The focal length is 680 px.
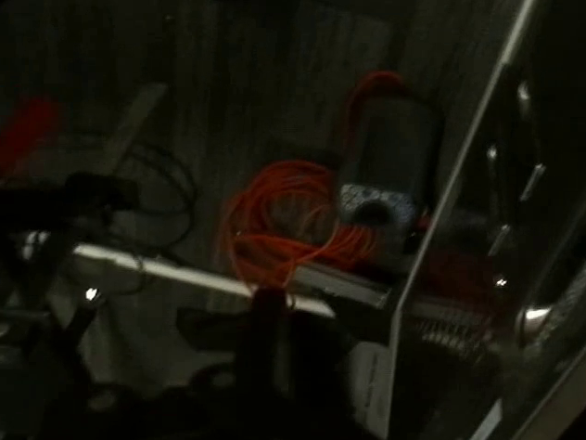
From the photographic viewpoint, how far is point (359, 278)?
1487 millimetres

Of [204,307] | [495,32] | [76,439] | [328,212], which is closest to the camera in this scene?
[76,439]

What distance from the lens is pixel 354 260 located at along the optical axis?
147.6 cm

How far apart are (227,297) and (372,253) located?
45.1 cm

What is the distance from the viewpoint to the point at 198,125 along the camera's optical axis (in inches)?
53.86

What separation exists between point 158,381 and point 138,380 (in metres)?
0.060

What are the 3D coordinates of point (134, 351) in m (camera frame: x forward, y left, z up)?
(1.966, 0.444, -0.371)

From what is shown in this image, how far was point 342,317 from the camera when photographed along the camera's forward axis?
5.165ft

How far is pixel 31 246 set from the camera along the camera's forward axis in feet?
1.378

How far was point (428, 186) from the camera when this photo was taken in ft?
4.294

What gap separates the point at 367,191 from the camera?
1.288 metres

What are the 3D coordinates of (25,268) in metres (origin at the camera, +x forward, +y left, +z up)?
(0.396, 0.150, -0.027)

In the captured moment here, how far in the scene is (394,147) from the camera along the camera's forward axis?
126.0cm

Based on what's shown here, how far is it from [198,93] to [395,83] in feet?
1.231

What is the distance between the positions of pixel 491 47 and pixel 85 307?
1.166 m

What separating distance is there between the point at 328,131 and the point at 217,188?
0.972 feet

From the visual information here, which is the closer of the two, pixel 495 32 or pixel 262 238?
pixel 495 32

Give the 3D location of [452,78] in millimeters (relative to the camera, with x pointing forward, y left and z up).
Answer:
(1202, -288, 254)

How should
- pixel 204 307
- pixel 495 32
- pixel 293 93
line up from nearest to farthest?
pixel 495 32 < pixel 293 93 < pixel 204 307

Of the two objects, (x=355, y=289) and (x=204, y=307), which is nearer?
(x=355, y=289)

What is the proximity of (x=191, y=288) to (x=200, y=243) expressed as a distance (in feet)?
0.553

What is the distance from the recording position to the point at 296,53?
1.219 metres
